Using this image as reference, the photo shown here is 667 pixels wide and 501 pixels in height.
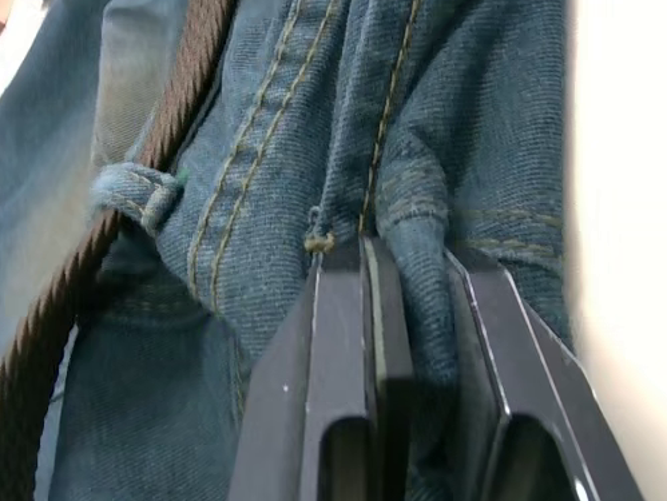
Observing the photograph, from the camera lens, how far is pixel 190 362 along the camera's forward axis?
0.126m

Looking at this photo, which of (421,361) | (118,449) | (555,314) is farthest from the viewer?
(118,449)

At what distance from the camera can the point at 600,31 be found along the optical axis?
0.350ft

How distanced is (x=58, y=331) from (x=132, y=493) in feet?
0.143

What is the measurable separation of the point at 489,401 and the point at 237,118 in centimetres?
8.7

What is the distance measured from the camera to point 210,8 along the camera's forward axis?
15.1 cm

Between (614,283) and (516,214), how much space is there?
0.022 meters

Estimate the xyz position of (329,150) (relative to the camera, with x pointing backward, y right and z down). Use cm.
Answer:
(-10.9, -0.1, -2.1)

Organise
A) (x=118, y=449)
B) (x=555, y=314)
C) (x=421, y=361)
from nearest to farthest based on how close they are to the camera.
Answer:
(x=421, y=361), (x=555, y=314), (x=118, y=449)

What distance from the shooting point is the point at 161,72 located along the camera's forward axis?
0.581 ft

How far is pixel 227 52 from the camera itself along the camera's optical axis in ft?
0.446

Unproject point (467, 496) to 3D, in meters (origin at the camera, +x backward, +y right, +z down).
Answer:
(-0.066, 0.017, 0.032)

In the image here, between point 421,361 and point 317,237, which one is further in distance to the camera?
point 317,237

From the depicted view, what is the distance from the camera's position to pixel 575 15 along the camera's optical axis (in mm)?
103

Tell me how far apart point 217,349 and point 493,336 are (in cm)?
7.5

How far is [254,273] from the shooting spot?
0.333ft

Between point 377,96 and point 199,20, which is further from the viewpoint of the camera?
point 199,20

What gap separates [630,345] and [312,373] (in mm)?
58

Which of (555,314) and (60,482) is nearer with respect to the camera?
(555,314)

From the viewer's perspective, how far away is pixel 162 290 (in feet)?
0.430

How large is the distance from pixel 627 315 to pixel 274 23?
98mm

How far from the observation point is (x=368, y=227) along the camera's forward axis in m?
0.100

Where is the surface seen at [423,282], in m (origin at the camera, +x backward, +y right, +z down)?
(-0.077, 0.013, 0.005)
